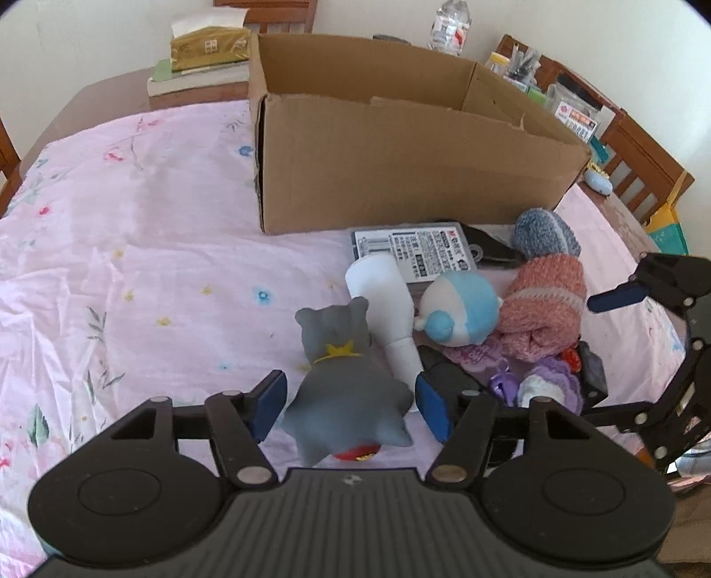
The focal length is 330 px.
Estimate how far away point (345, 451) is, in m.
0.12
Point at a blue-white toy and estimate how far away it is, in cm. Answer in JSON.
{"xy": [460, 303], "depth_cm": 17.4}
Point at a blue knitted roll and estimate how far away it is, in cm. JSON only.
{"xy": [541, 233], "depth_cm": 23.7}
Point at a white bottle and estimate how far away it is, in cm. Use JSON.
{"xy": [453, 25], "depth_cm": 40.1}
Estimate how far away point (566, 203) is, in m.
0.36
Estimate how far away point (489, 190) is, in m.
0.24
